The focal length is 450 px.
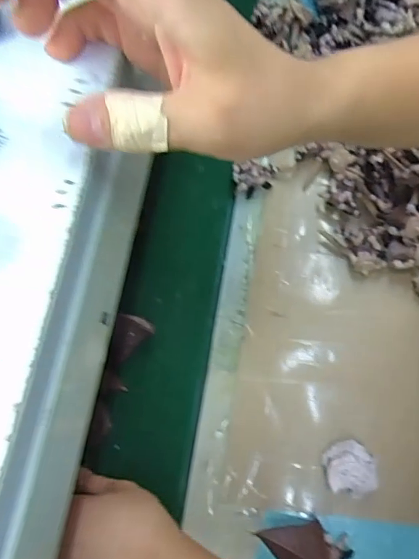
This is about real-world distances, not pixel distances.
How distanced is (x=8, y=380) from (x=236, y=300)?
0.399m

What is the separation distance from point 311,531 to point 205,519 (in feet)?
0.395

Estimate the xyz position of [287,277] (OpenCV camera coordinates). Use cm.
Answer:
(10.6, 0.2, 57.2)

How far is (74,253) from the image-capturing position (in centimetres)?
21.1

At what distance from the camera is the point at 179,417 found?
55.7 centimetres

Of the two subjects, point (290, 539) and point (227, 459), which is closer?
point (290, 539)

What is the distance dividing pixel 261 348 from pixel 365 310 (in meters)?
0.143

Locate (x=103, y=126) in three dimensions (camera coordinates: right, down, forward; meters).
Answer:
(-0.038, -0.058, 0.196)

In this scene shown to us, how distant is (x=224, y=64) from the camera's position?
0.614 feet

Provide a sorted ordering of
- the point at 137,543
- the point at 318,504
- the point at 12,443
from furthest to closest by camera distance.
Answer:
the point at 318,504 → the point at 137,543 → the point at 12,443

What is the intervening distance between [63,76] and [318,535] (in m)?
0.432

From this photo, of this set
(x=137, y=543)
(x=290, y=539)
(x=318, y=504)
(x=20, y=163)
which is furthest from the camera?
(x=318, y=504)

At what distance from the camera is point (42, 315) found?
19.7cm

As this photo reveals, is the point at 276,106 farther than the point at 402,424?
No

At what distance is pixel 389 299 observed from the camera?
541 mm

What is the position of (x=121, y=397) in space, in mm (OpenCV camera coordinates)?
(-96, 144, 549)

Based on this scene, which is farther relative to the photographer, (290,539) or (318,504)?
(318,504)

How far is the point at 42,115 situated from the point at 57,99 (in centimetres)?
1.0

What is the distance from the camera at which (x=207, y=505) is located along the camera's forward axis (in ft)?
1.581

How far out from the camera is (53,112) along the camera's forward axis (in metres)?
0.236

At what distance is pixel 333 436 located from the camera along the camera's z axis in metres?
0.486

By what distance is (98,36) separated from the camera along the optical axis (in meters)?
0.241

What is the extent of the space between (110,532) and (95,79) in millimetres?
310
